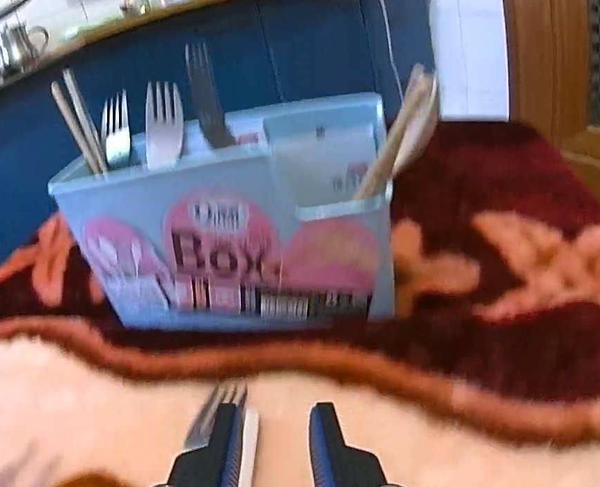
* **closest to lens, the spot at 88,184 or the spot at 423,245:** the spot at 88,184
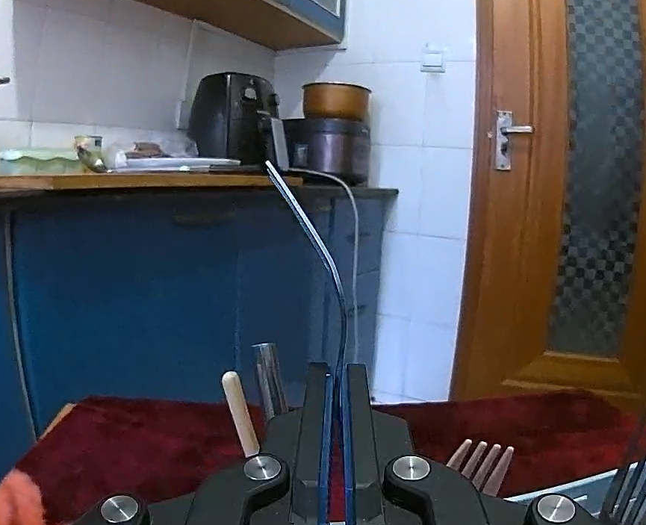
* **closest to lens, the spot at 107,268 or the spot at 211,208:** the spot at 107,268
